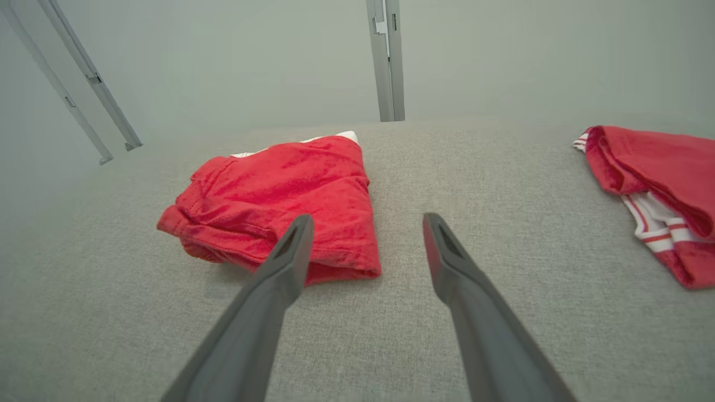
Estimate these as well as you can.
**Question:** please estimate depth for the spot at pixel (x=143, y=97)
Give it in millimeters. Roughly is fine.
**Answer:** 946

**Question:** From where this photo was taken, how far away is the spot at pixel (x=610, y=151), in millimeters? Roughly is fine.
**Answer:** 260

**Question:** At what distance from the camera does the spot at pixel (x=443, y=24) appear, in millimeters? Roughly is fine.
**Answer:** 627

